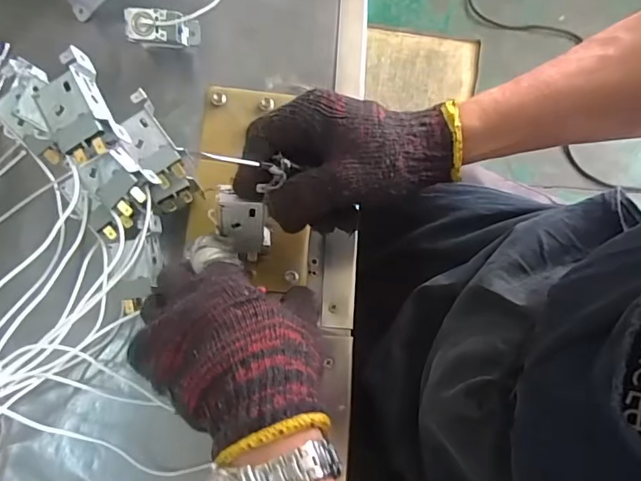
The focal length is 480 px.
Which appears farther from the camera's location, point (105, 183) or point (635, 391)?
point (105, 183)

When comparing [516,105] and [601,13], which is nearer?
[516,105]

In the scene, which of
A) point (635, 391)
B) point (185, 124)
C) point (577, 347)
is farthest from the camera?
point (185, 124)

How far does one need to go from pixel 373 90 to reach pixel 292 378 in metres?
1.190

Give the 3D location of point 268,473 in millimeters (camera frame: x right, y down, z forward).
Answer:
(-25, 112, 223)

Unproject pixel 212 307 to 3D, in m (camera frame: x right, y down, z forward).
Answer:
(-0.062, 0.039, 0.276)

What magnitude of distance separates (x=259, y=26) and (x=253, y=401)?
14.01 inches

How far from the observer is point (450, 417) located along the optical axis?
348 mm

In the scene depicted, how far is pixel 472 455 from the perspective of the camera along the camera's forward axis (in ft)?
1.096

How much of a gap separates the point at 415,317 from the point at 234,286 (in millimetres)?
224

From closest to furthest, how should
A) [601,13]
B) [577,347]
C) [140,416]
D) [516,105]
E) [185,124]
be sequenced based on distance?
[577,347] < [516,105] < [140,416] < [185,124] < [601,13]

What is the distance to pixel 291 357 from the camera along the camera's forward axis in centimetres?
26.1

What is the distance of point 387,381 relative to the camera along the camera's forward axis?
43.9 cm

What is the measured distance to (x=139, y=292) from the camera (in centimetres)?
35.7

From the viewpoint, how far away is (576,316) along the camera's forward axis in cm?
27.0

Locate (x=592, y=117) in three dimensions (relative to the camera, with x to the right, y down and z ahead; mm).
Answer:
(178, -80, 321)

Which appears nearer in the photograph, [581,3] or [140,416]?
[140,416]

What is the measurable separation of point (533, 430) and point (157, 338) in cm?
22.3

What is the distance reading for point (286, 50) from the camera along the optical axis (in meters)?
0.458

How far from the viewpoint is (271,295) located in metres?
0.380

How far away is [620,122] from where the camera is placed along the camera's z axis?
32.4cm

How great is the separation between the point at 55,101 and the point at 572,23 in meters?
1.430

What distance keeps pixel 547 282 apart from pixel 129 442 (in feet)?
1.116
